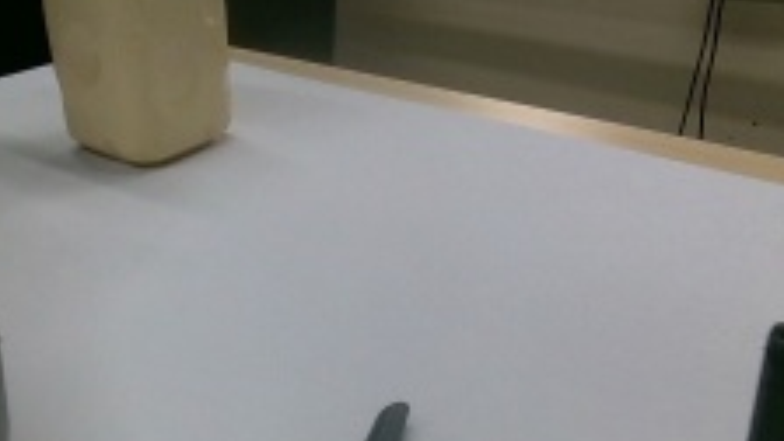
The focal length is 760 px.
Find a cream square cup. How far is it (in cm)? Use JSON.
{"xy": [134, 8], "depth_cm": 38.6}
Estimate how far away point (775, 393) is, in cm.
8.4
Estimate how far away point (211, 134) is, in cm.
45.4
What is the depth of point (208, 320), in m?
0.297
